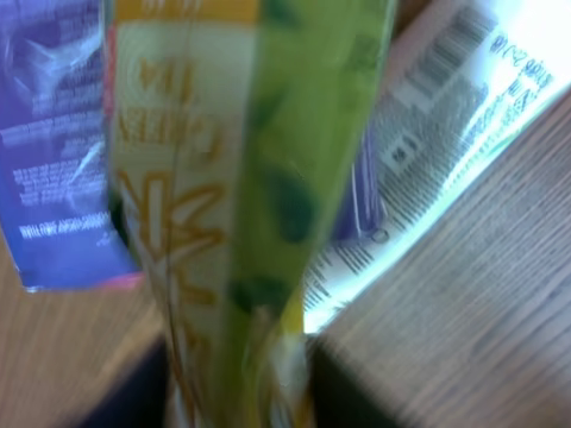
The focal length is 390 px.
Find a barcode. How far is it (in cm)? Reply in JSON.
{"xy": [459, 39], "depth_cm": 11.6}
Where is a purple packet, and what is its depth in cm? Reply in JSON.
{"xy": [362, 213], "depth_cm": 13.7}
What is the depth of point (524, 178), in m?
0.169
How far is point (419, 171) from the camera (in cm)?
13.0
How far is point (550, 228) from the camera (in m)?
0.178
